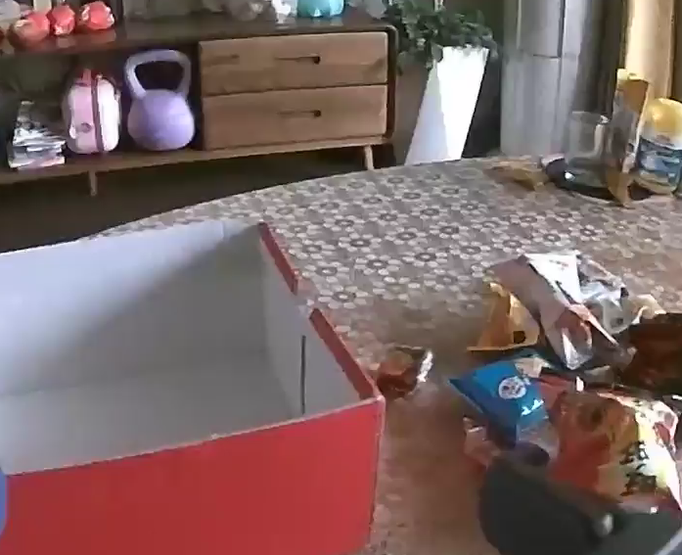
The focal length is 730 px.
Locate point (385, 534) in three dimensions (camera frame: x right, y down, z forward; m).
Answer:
(0.027, 0.143, 0.390)

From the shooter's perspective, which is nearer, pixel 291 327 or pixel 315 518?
pixel 315 518

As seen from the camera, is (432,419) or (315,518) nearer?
(315,518)

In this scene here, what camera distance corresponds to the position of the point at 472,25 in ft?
6.31

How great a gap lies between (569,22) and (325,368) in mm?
1787

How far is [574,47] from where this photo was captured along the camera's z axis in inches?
75.04

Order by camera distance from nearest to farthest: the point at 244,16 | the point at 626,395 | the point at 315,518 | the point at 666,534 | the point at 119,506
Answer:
the point at 666,534 → the point at 119,506 → the point at 315,518 → the point at 626,395 → the point at 244,16

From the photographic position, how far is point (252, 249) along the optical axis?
0.50m

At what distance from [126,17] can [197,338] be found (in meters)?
1.70

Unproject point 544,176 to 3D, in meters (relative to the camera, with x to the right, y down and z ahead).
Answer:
(0.253, -0.124, 0.875)

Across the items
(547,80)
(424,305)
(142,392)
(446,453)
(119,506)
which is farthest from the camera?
(547,80)

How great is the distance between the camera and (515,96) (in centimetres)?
207.2

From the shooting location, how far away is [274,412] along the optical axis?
1.566 ft

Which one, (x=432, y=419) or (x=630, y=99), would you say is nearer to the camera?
(x=432, y=419)

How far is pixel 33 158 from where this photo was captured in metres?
1.76

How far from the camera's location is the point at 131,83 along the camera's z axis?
5.841ft

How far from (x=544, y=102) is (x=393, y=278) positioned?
154.2cm

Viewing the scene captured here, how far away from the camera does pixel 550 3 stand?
1869 millimetres

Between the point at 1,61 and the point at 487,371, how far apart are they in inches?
63.81

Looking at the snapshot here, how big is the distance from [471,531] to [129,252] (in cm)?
27.9

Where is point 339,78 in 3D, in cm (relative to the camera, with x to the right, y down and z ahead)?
(0.2, -51.9, 186.7)

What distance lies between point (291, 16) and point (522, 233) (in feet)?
4.27

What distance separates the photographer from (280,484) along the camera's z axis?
0.33 metres
